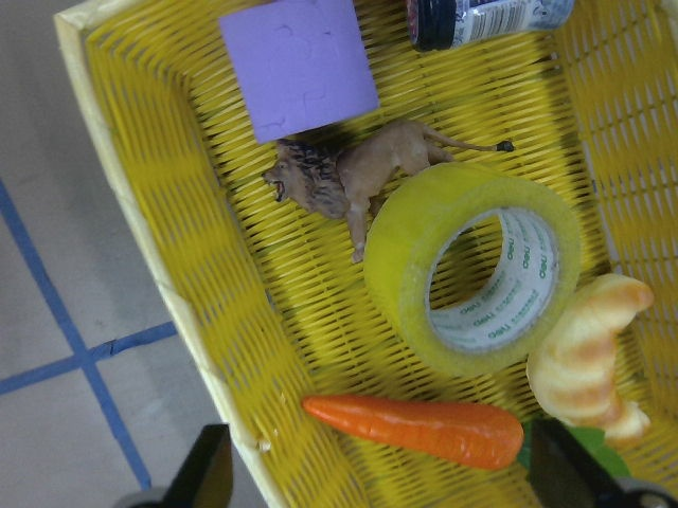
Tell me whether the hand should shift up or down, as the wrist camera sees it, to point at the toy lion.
up
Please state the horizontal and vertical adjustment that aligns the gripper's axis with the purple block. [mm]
left: 34; up: 145
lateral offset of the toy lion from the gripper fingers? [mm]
left: 13
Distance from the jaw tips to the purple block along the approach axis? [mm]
82
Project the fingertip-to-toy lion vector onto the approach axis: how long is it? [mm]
120
